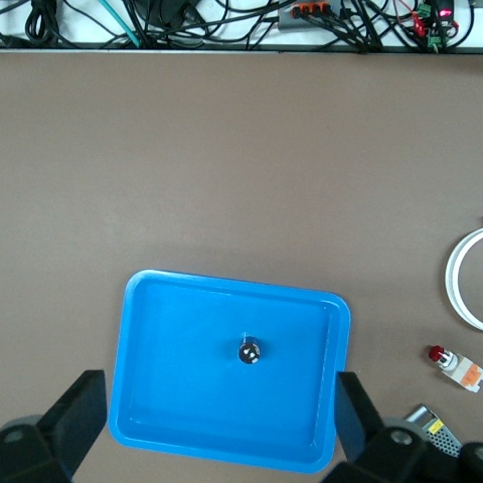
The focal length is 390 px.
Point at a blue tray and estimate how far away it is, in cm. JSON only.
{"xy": [161, 403], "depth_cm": 59.8}
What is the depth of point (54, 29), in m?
0.609
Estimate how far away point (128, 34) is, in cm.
61.5
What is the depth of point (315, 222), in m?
0.603
